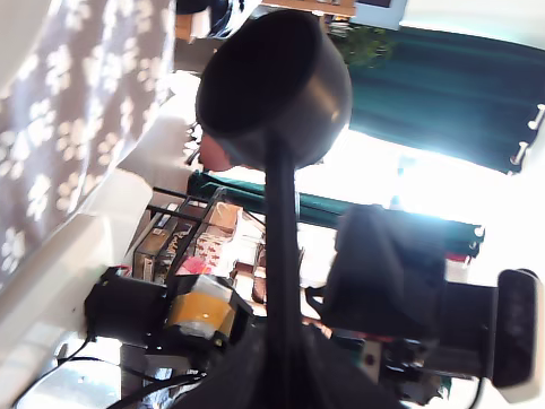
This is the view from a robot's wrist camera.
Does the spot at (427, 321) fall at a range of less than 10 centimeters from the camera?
no
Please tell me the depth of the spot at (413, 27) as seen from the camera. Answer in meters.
approximately 3.599 meters
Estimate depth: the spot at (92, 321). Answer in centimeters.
approximately 46.1 centimeters
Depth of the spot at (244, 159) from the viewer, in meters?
approximately 0.148 meters
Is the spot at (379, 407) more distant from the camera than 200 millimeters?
no
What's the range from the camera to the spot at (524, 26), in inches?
approximately 135.9 inches
